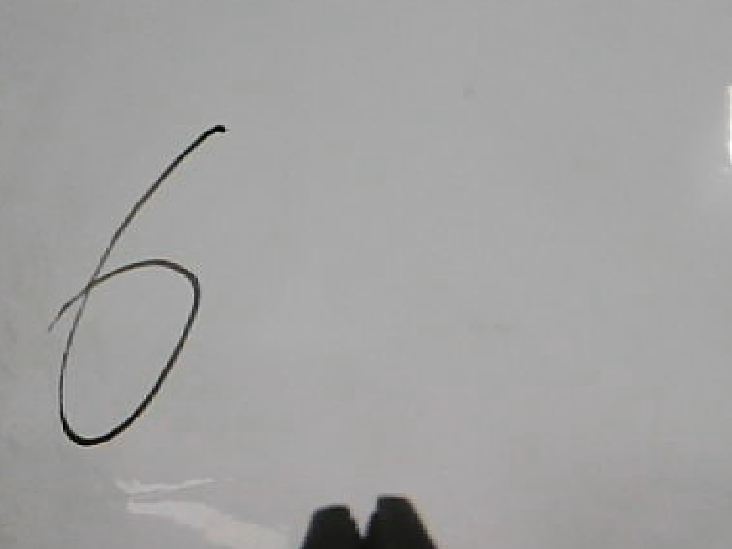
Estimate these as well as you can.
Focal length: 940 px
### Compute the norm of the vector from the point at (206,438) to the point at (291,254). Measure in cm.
about 7 cm

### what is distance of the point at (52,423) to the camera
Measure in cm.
about 34 cm

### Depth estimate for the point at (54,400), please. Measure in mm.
about 340 mm

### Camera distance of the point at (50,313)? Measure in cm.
about 36 cm

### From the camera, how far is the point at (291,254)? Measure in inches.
about 12 in

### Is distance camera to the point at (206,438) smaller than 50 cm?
yes

